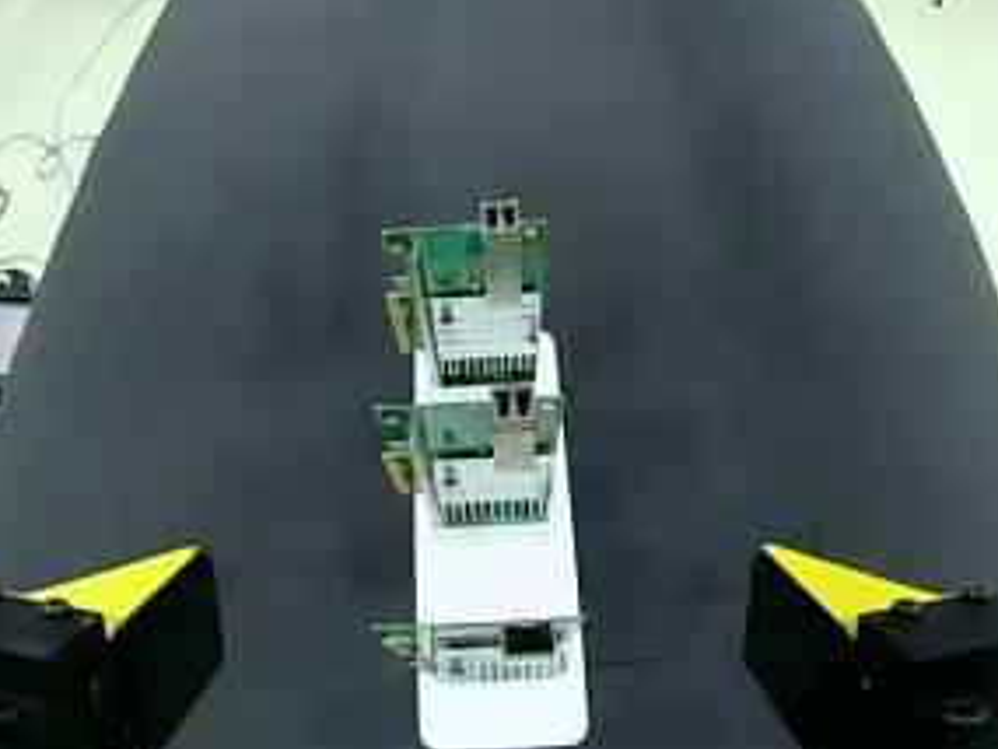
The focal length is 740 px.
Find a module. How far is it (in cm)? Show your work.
Pixel: (467, 281)
Opposite edges: (386, 298), (540, 289)
Size in the image = sqrt((540 - 386)**2 + (298 - 289)**2) = 154 px
Physical size ~ 6.8 cm
Depth = focal length * physical size / size in the image = 740 * 6.8 / 154 = 32.7 cm
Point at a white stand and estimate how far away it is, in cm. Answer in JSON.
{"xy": [491, 572], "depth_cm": 35.3}
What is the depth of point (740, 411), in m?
0.398
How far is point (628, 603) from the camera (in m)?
0.344
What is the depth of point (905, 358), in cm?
41.1
